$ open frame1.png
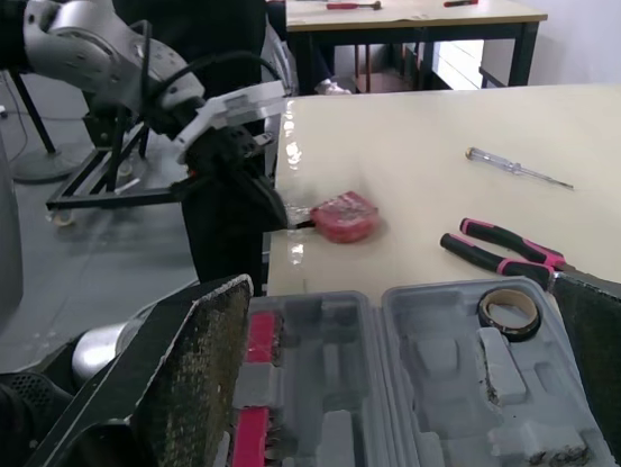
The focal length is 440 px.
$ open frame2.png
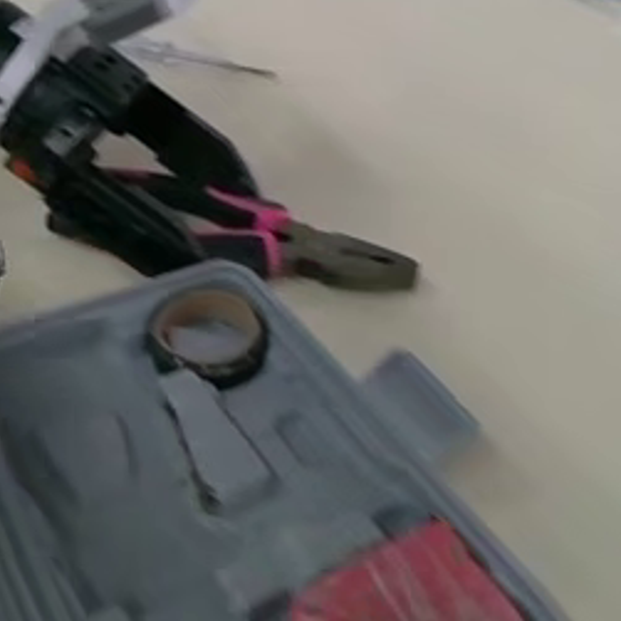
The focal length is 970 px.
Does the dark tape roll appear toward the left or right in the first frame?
Right
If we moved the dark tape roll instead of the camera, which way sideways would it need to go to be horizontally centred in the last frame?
Right
